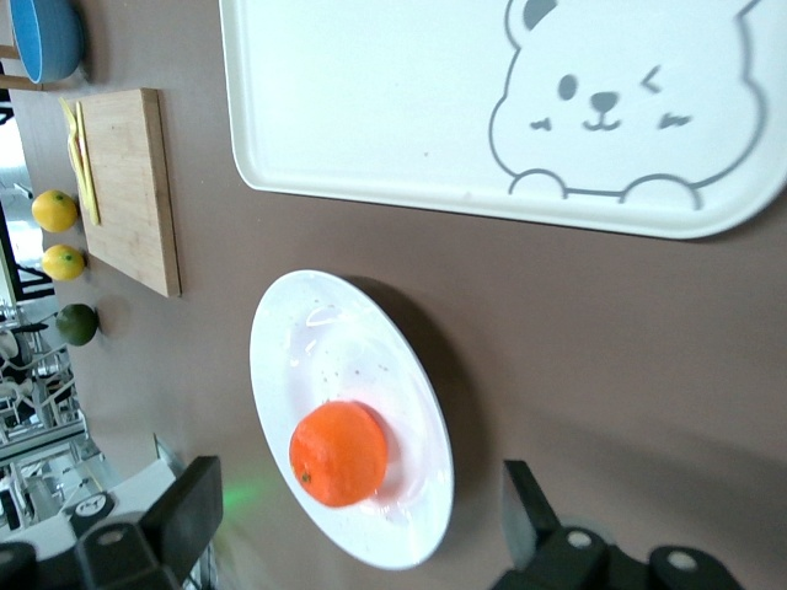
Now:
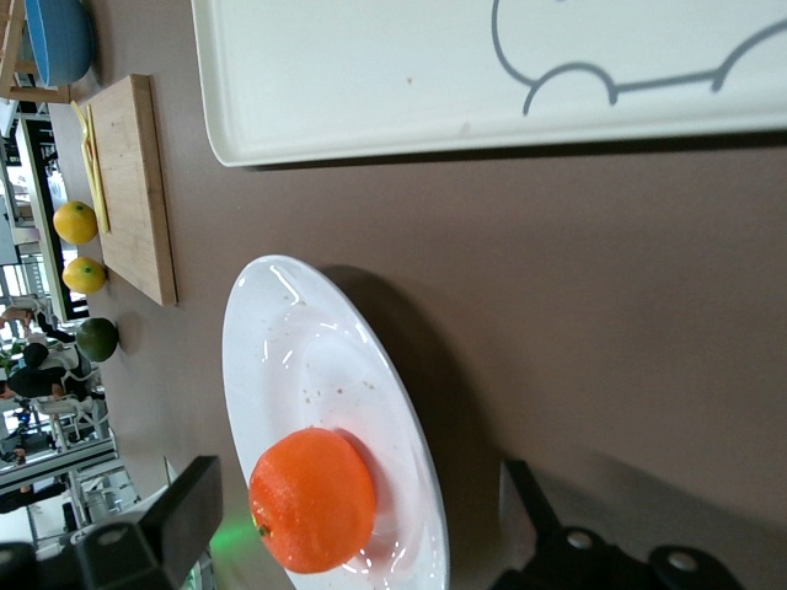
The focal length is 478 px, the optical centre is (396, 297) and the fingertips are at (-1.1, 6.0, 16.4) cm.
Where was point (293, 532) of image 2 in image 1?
[332, 477]
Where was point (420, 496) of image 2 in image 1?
[424, 448]
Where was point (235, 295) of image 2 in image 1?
[268, 298]
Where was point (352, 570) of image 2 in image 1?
[366, 507]
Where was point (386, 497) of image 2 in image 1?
[395, 450]
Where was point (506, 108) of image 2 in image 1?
[496, 188]
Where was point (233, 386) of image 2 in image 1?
[257, 371]
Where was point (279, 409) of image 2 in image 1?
[299, 388]
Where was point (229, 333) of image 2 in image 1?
[258, 328]
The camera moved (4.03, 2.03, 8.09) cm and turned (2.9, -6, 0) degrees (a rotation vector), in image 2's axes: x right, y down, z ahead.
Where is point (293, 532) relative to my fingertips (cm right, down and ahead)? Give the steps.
In image 1: (332, 477)
Lens distortion: small
Corrected for the turn = (332, 477) rotated by (-2.9, 6, 0) degrees = (382, 504)
Disparity in x = 382 − 293 = 89 px
Pixels from centre = 382 − 396 = -14 px
Depth = (focal length × move right − pixels from centre × move ahead) / disparity = (478 × 4.03 − (-14) × 8.09) / 89 = (1926.34 − (-113.26)) / 89 = 2039.6 / 89 = 22.9 cm
Right of the camera ≈ -5.0 cm
Down from the camera ≈ 11.4 cm
From the fingertips = (right, down, depth) − fingertips = (-5.0, 11.4, 22.9) − (-1.1, 6.0, 16.4) = (-3.9, 5.4, 6.5) cm
Between the fingers? no
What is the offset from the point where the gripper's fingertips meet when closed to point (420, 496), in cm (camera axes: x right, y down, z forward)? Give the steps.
In image 1: (424, 448)
Lens distortion: small
Corrected for the turn = (424, 448) rotated by (-2.9, 6, 0) degrees = (476, 477)
Disparity in x = 476 − 420 = 56 px
Pixels from centre = 476 − 396 = 80 px
Depth = (focal length × move right − pixels from centre × move ahead) / disparity = (478 × 4.03 − 80 × 8.09) / 56 = (1926.34 − 647.2) / 56 = 1279.14 / 56 = 22.8 cm
Right of the camera = (x − centre x) × depth / focal length = (420 − 396) × 22.8 / 478 = 1.1 cm
Down from the camera = (y − centre y) × depth / focal length = (496 − 297) × 22.8 / 478 = 9.5 cm
From the fingertips = (right, down, depth) − fingertips = (1.1, 9.5, 22.8) − (-1.1, 6.0, 16.4) = (2.2, 3.5, 6.4) cm
Between the fingers? no
